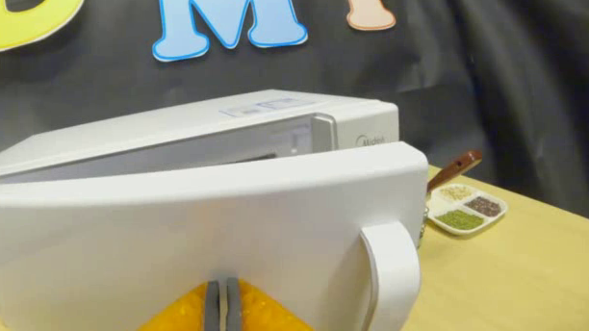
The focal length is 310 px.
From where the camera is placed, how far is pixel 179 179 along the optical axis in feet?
0.433

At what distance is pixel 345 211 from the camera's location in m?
0.149

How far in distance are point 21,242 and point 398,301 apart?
19.7 centimetres

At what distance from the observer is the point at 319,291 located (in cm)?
16.3

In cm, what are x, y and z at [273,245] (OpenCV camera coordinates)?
(-0.9, 4.4, 14.5)

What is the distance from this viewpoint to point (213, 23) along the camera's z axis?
55.5 centimetres

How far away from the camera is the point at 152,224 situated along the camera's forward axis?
0.411 feet

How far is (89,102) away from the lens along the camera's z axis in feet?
1.523

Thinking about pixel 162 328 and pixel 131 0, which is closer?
pixel 162 328

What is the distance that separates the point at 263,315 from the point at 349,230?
6.4cm

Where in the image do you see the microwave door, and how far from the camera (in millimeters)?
(182, 235), 131 millimeters

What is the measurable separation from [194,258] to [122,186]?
0.052 metres

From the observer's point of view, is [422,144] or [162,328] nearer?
[162,328]

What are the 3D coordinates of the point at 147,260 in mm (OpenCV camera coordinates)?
(-68, 54, 131)

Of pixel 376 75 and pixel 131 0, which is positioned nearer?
pixel 131 0

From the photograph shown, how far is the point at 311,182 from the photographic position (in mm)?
139

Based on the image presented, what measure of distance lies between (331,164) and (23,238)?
16.6cm

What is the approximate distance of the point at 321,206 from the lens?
14.4cm
